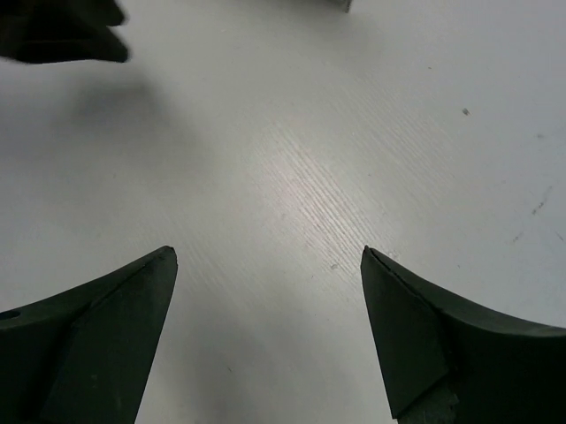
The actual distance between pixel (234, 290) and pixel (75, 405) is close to 0.234 m.
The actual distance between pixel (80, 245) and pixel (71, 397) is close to 0.280 m.
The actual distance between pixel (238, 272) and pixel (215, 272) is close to 0.021 m.
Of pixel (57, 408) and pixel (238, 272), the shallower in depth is pixel (57, 408).
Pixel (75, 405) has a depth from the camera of 0.079 m.
